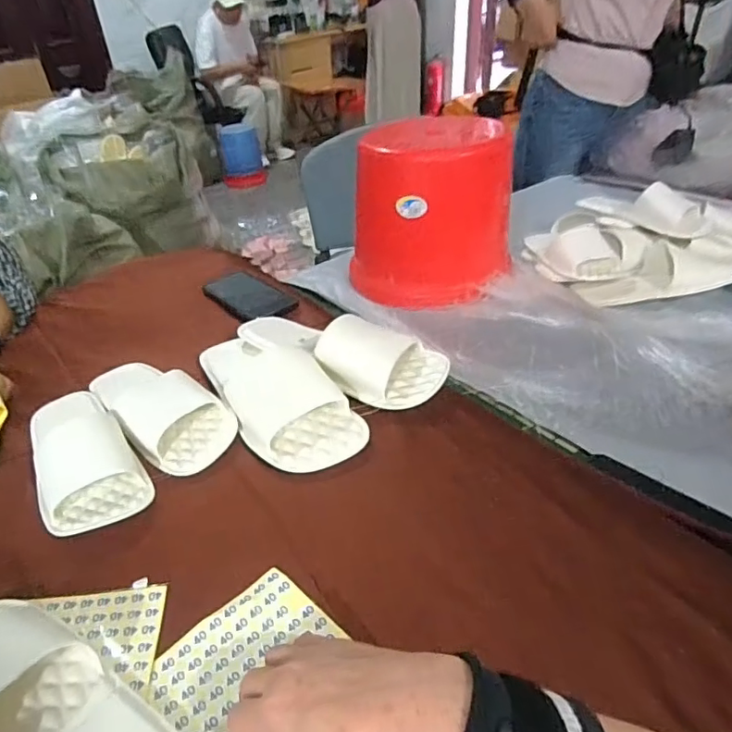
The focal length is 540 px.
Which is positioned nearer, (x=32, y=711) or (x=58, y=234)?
(x=32, y=711)

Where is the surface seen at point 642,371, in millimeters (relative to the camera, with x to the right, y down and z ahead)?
(371, 15, 783)

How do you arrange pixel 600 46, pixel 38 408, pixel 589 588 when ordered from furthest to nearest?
1. pixel 600 46
2. pixel 38 408
3. pixel 589 588

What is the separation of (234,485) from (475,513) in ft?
0.724

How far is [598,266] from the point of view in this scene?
0.985 metres

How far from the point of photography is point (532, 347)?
2.682 ft

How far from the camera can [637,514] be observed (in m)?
0.456

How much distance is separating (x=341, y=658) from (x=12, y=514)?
1.279 ft

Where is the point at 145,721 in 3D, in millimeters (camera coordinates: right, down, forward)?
(-140, 226, 309)

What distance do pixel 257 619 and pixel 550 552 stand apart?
23.1 cm

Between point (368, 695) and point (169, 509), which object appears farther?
point (169, 509)

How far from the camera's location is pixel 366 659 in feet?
0.887

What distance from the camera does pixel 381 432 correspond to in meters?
0.539

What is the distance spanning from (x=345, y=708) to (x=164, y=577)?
0.229 metres

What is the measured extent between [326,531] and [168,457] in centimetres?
18.0

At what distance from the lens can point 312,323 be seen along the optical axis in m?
0.764

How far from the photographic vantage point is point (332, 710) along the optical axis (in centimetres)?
25.0

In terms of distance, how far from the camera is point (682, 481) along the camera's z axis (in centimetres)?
62.6

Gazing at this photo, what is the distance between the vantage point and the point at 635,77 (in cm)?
150.9

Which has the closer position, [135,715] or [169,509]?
[135,715]

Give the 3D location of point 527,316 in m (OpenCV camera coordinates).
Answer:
(0.253, -0.071, 0.911)

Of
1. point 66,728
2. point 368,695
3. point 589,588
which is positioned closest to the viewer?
point 368,695

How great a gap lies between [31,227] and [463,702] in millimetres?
1957
